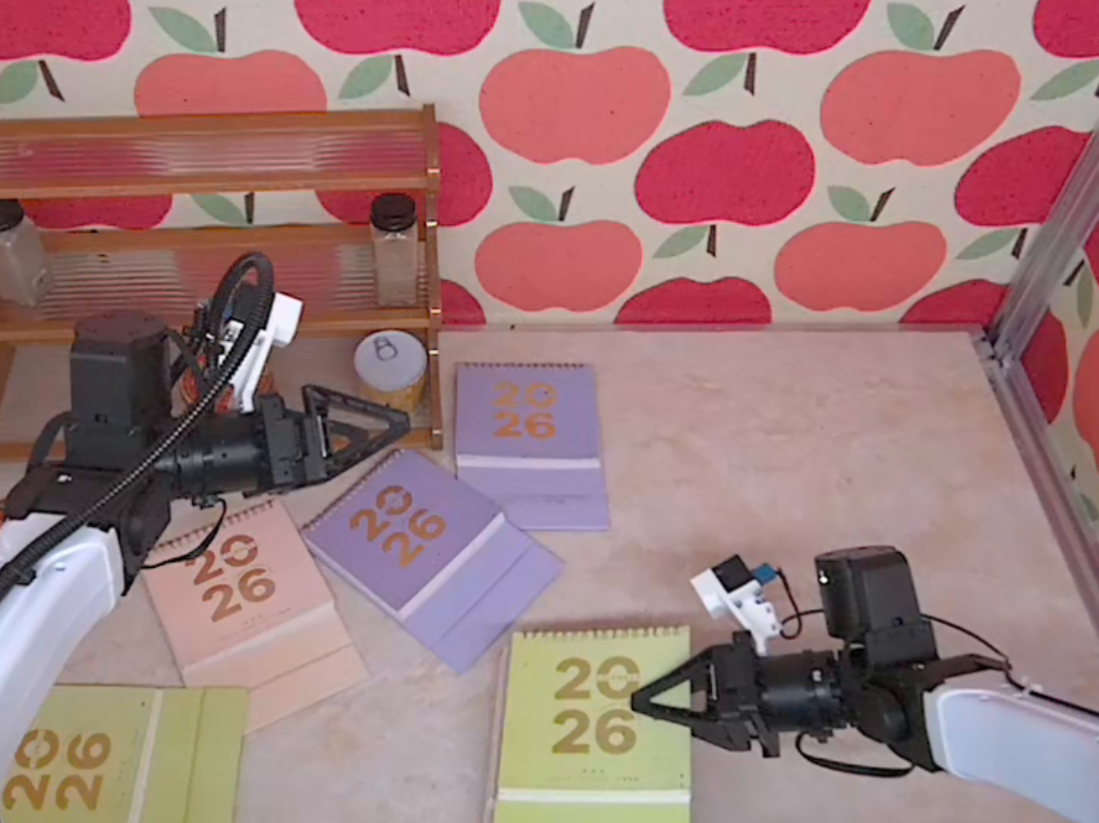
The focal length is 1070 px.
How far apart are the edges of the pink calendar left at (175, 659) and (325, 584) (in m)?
0.150
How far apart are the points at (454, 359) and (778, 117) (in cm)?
41.7
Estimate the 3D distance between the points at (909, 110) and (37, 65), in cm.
84.9
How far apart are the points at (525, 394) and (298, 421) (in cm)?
49.9
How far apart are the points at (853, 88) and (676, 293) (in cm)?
29.0
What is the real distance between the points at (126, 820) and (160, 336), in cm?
43.0
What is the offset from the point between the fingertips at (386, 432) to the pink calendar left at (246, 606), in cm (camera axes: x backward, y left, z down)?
-21.2, 13.9, 16.2
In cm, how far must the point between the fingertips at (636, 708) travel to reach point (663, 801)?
8.0
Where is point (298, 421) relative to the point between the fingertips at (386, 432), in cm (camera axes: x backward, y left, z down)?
8.1, 5.3, -0.8
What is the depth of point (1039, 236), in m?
1.167
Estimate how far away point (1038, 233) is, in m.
1.166
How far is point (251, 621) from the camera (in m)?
0.985
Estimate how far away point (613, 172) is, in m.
1.116
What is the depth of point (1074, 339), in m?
1.158
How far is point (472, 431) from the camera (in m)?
1.123
